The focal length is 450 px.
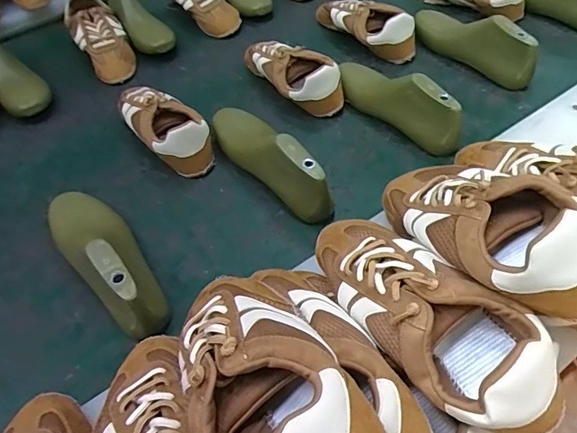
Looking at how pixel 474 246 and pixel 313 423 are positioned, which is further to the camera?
pixel 474 246

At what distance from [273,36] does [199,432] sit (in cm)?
82.0

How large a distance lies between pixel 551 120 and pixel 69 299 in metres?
0.69

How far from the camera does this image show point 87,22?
2.798 ft

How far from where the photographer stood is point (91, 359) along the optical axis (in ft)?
1.62

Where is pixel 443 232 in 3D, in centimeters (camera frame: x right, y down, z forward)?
(13.0, 1.3, 37.8)

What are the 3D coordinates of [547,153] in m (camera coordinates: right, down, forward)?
(0.273, -0.066, 0.473)

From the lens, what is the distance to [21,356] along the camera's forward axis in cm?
50.3

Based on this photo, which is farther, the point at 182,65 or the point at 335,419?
the point at 182,65

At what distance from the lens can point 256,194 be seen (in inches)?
25.12

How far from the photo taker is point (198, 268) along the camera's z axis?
0.57 m

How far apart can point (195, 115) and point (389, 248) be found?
39.6 cm

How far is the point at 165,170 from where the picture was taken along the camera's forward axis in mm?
672

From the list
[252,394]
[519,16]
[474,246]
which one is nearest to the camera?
[252,394]

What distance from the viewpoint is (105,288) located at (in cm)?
48.8

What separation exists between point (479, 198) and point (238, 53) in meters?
0.65

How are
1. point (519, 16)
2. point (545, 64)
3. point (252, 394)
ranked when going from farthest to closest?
point (519, 16) > point (545, 64) > point (252, 394)

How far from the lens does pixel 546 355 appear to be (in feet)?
0.96

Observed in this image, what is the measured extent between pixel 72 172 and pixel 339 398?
1.950 feet

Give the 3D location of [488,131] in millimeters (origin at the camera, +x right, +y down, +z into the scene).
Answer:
(301, -128, 676)

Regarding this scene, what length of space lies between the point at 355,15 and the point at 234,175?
396mm

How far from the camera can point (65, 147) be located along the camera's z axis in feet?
2.24
